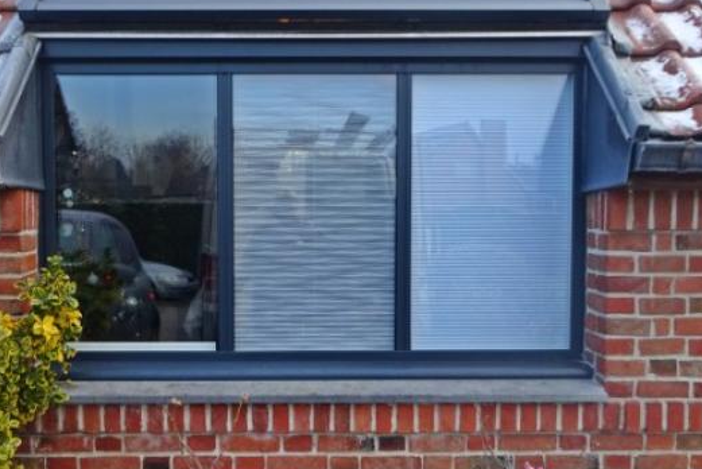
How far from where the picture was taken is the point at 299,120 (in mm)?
3951

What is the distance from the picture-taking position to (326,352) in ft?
12.9

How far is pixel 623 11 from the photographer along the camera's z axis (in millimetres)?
4144

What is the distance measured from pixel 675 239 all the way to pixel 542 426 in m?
1.09

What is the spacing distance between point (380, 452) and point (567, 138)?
1.84 metres

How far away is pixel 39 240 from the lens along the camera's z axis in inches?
151

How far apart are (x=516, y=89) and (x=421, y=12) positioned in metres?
0.64

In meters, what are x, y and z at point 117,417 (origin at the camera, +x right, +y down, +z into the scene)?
(-1.12, 0.88, 3.62)

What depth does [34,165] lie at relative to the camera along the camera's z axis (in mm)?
3738

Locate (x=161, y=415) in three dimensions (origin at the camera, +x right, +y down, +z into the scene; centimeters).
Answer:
(-91, 87, 364)

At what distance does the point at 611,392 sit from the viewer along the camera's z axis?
3761mm

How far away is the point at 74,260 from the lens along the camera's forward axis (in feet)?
12.7

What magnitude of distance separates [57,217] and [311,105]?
142cm

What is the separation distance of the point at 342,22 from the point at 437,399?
190 centimetres

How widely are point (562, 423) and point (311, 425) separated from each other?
120cm

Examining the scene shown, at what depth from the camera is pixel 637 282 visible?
3.75 metres

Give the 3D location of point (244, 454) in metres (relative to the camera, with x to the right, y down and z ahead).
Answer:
(-0.52, 1.07, 3.68)

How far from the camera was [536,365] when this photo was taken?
4001mm
